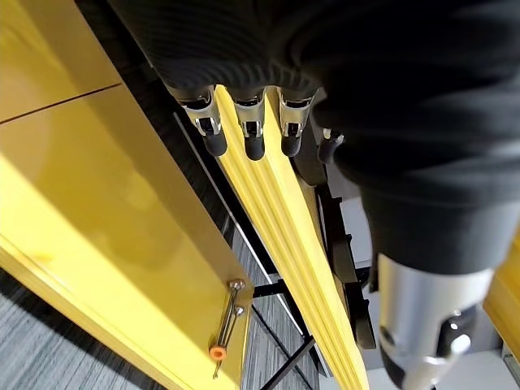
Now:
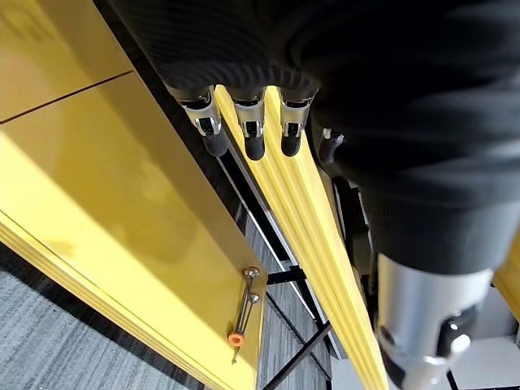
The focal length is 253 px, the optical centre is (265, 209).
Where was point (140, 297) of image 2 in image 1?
[119, 307]
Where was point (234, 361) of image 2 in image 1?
[215, 376]
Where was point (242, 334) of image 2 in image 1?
[225, 347]
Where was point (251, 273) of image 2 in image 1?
[236, 285]
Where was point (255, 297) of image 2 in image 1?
[240, 310]
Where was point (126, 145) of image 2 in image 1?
[112, 154]
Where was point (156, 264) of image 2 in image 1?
[137, 274]
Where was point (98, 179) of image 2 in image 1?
[82, 187]
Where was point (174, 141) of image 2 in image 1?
[161, 152]
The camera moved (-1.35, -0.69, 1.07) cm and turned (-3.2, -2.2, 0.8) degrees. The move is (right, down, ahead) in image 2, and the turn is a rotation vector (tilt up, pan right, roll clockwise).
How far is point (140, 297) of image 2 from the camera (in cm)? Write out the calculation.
In image 1: (119, 307)
Lens distortion: small
Corrected for the turn = (119, 307) rotated by (3.2, 2.2, -0.8) degrees = (136, 291)
Shift in y = 291 - 297 = -6 px, too small to triangulate
Estimated depth ≈ 46.1 cm
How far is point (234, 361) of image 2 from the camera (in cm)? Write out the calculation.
In image 1: (215, 376)
Lens distortion: small
Corrected for the turn = (215, 376) rotated by (3.2, 2.2, -0.8) degrees = (229, 356)
Shift in x = 229 - 234 = -5 px, too small to triangulate
Estimated depth ≈ 66.9 cm
